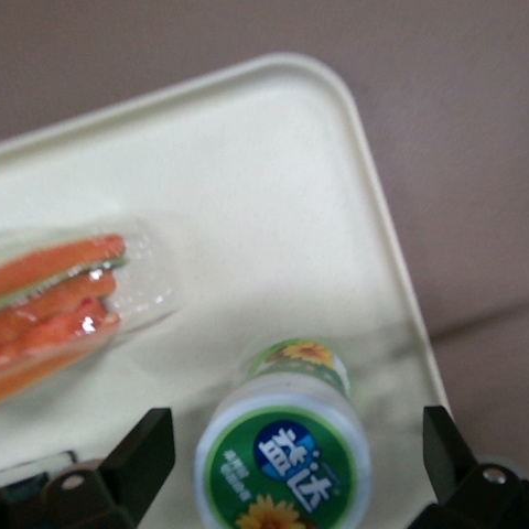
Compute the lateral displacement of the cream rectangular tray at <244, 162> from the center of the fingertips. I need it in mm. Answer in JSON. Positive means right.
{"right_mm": -32}
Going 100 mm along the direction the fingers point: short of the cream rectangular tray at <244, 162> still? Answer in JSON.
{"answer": false}
